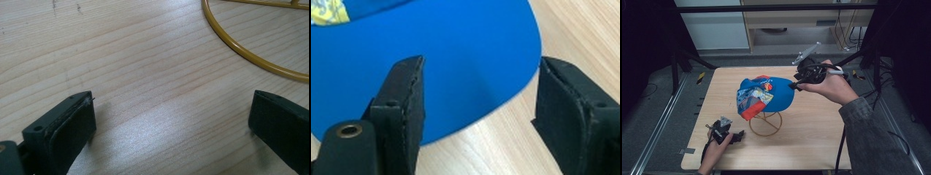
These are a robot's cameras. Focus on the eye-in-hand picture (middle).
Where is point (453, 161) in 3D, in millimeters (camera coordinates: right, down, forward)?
(-14, 89, 370)

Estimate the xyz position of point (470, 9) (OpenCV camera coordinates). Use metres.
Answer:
(0.003, -0.041, 0.155)

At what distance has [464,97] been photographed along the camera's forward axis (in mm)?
142

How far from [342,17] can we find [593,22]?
0.41m

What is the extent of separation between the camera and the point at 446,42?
0.15m

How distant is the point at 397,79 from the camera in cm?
8.5

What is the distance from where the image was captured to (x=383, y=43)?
14.8cm

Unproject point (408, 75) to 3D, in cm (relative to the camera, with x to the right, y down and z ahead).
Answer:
(-1.7, -0.4, 8.7)

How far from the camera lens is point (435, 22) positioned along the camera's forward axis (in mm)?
150

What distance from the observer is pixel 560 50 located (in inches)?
17.09

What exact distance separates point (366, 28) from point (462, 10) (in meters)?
0.05

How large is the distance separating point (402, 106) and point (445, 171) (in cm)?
30.9

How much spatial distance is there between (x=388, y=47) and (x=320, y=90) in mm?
42

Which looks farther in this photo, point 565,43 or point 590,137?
point 565,43

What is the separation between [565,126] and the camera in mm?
83

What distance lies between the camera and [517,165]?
37.9cm

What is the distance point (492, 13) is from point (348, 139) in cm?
11.3

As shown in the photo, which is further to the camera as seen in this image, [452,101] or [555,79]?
[452,101]

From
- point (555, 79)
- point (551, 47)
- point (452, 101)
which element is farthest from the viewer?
point (551, 47)

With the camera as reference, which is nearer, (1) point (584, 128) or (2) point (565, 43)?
(1) point (584, 128)

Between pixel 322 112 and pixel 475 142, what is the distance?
0.828 feet

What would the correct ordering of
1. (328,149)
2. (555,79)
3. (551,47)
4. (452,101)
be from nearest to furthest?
(328,149)
(555,79)
(452,101)
(551,47)

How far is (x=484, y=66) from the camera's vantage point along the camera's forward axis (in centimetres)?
14.7
